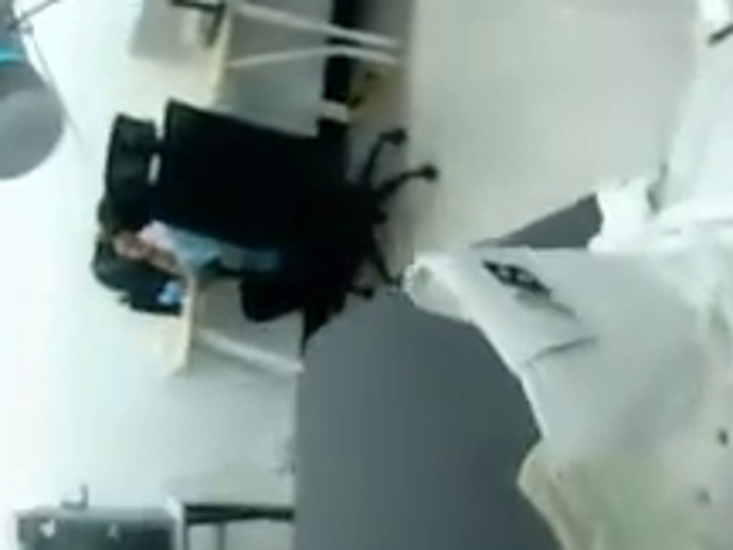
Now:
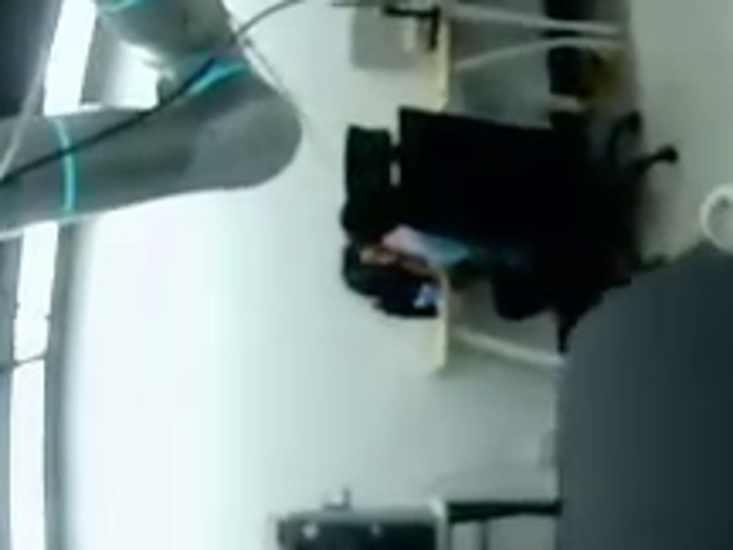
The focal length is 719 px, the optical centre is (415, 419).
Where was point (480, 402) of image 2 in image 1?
[218, 404]
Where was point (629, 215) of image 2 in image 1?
[380, 229]
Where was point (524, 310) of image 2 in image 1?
[269, 313]
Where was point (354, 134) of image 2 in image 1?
[120, 122]
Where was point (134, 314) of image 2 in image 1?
out of view
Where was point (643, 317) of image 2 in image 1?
[376, 338]
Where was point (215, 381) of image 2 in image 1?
out of view
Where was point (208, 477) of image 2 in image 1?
out of view
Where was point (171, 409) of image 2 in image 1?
out of view
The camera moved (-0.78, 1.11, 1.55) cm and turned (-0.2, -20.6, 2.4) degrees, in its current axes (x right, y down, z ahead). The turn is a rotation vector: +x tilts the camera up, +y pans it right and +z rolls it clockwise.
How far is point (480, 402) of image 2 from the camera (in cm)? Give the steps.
Same point in image 1: (218, 404)
Lens distortion: small
Corrected for the turn = (218, 404) rotated by (0.2, 20.6, -2.4) degrees = (481, 405)
Parallax in y = 405 - 402 = 3 px, too small to triangulate
Depth ≈ 320.6 cm
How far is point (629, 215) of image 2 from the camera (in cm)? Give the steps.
Same point in image 1: (380, 229)
Lens distortion: too large to triangulate
Depth ≈ 257.2 cm
